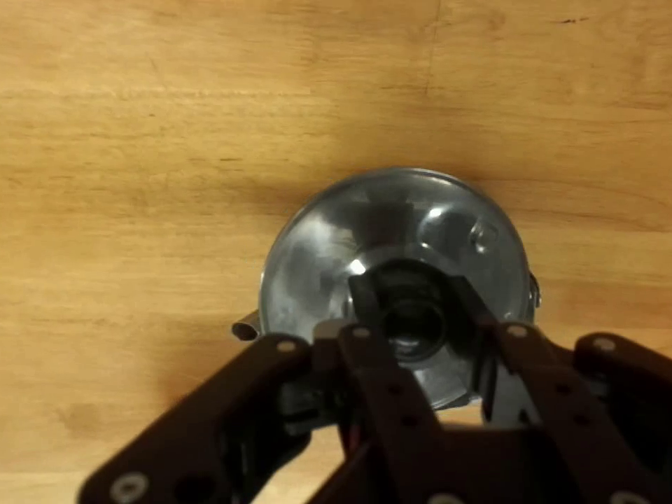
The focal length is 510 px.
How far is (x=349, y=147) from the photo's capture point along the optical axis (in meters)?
0.295

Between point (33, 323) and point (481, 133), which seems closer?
point (481, 133)

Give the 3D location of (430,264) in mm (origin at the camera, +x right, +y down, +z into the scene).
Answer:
(30, 4, 165)

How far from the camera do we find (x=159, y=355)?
0.359 metres

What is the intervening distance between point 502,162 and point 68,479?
16.13 inches

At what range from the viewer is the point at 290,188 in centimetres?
30.5

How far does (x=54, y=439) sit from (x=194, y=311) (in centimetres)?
16.9

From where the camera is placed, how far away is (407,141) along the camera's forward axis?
0.296 m

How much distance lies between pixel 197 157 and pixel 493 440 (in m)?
0.243

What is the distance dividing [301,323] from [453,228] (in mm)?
60

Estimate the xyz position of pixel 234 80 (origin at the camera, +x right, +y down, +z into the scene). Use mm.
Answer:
(-54, -91, 274)

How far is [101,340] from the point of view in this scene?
0.350 meters

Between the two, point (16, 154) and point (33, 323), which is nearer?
point (16, 154)

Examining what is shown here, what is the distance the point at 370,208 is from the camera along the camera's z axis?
0.542 ft

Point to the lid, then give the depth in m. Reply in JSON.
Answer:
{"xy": [315, 274], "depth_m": 0.170}

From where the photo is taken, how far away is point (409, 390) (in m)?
0.096

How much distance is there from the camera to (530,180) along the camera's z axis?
313mm

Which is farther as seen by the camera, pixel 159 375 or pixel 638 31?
pixel 159 375
